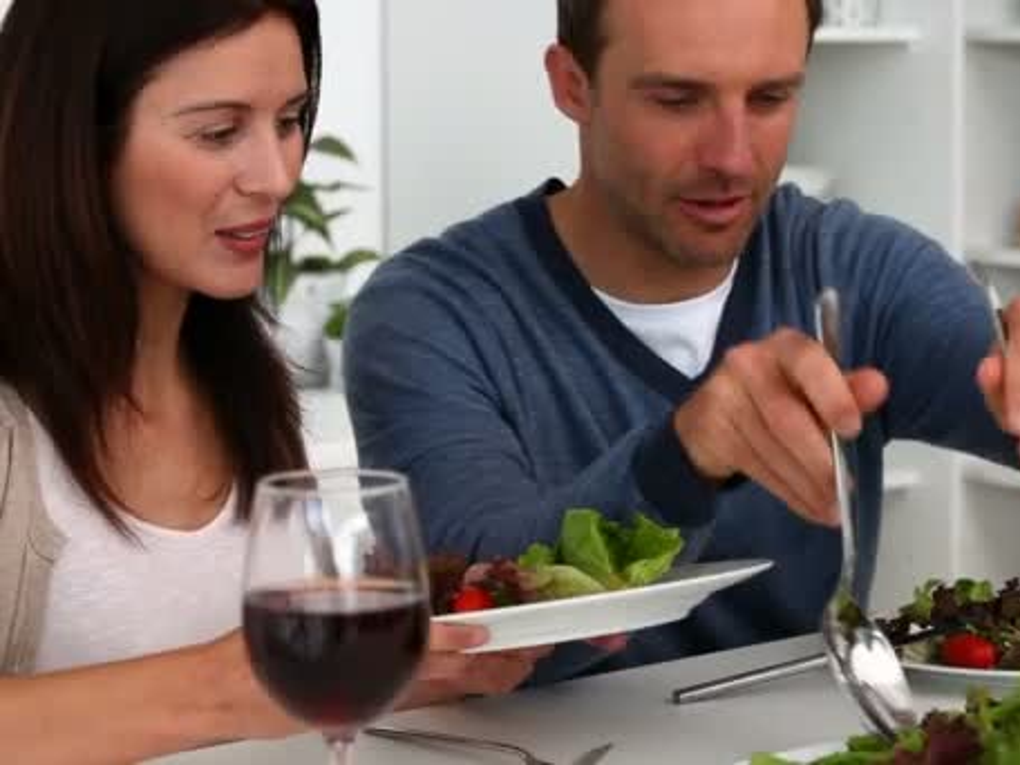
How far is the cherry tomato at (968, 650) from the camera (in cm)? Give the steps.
Edges: (939, 648), (998, 652)
True size ~ 3.4 cm
Size in the image = sqrt((998 - 939)**2 + (652 - 648)**2) = 59 px
Focal length ~ 3470 px
Distance = focal length * true size / size in the image = 3470 * 3.4 / 59 = 200.0 cm
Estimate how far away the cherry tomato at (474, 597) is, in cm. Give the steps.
Edges: (451, 605), (492, 600)
True size ~ 2.3 cm
Size in the image = sqrt((492 - 451)**2 + (605 - 600)**2) = 41 px
Distance = focal length * true size / size in the image = 3470 * 2.3 / 41 = 194.7 cm
